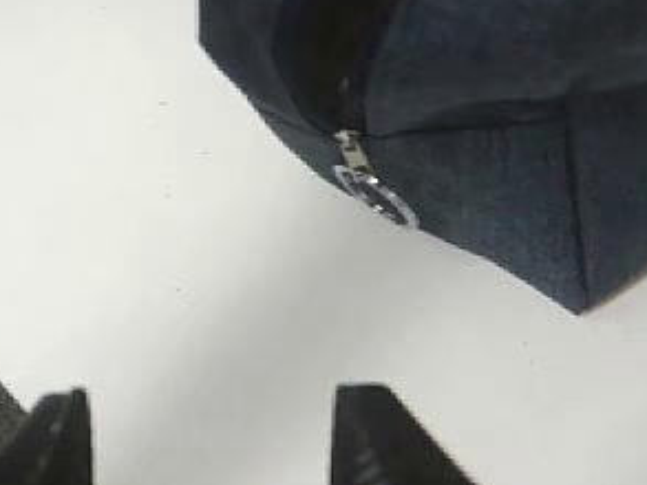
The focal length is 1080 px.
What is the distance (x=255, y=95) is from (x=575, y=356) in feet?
0.454

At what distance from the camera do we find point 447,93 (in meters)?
0.270

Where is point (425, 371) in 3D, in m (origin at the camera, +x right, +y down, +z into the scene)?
(0.034, 0.044, 0.373)

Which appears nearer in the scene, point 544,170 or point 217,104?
point 544,170

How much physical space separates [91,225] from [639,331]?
8.32 inches

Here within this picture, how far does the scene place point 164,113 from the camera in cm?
44.6

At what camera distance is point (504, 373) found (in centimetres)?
36.5

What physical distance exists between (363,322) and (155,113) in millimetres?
133

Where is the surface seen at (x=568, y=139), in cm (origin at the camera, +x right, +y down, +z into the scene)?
(6.5, -2.7, 29.8)

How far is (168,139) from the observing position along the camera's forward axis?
44.1 cm

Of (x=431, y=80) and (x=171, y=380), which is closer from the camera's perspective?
(x=431, y=80)

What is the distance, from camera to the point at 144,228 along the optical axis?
42.7 centimetres

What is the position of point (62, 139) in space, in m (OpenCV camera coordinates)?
(-0.112, -0.044, 0.456)

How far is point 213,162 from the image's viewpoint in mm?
430

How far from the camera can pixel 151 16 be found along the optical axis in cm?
46.9

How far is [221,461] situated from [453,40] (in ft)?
0.622

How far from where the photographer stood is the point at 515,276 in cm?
37.7

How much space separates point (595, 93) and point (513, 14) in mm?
50

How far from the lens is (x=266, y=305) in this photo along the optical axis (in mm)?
399

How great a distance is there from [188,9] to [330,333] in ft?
0.543

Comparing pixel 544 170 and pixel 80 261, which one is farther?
pixel 80 261
